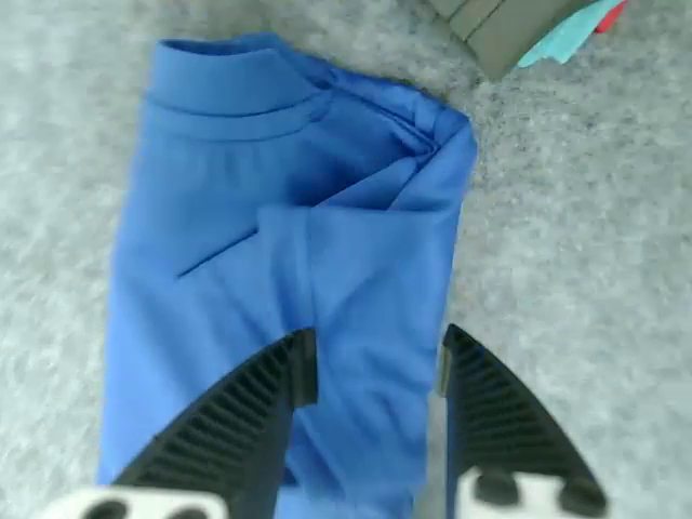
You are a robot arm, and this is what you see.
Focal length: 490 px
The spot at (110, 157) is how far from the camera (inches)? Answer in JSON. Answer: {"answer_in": 8}
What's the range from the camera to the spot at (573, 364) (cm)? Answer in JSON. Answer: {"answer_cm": 18}
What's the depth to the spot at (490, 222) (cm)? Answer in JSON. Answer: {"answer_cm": 18}
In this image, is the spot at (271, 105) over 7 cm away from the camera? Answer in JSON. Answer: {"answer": true}
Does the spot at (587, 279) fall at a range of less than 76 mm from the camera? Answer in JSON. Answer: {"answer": false}
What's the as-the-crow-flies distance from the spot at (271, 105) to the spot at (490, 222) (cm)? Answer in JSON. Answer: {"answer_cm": 9}
